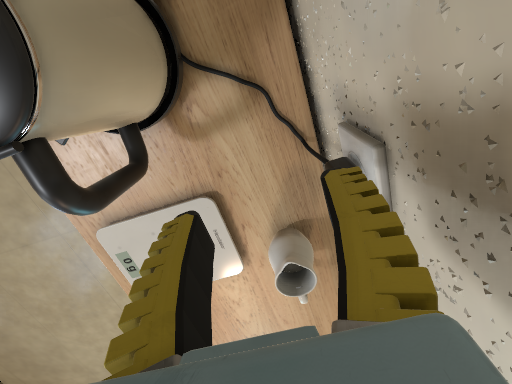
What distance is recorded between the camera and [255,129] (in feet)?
1.217

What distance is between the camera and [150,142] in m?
0.379

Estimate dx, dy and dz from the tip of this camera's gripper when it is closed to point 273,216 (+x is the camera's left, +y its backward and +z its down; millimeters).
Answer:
(-26, -296, 29)

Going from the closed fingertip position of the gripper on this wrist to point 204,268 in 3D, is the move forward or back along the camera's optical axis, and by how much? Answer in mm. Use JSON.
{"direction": "back", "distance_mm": 19}

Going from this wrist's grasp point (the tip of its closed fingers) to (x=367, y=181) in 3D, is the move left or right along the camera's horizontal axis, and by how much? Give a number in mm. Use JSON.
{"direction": "right", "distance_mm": 43}

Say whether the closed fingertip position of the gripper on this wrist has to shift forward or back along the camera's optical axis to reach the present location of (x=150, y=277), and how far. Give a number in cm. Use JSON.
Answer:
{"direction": "back", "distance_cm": 4.3}

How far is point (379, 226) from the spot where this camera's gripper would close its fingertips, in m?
0.069

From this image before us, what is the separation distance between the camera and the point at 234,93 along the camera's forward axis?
349mm

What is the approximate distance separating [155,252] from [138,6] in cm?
29.3

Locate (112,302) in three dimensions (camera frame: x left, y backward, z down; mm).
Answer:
(938, -1652, 723)

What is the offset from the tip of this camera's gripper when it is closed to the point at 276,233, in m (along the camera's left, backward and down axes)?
(-0.031, -0.301, 0.059)

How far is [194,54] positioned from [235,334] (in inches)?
21.95

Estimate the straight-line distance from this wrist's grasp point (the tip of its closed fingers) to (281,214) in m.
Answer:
0.298

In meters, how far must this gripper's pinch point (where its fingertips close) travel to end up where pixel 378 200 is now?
0.063

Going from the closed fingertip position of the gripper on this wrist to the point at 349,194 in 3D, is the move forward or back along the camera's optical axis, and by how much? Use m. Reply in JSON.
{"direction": "back", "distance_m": 0.037}

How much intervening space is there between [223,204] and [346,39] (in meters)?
0.302

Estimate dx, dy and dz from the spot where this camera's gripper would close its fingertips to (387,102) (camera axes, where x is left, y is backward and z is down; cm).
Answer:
(-7.2, -0.7, -6.6)

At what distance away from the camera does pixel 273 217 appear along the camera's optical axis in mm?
437

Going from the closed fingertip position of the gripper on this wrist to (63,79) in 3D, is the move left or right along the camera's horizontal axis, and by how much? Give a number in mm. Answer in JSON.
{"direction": "left", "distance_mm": 131}

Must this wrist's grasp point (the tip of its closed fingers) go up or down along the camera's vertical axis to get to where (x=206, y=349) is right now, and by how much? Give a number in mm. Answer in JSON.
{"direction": "down", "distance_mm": 22}
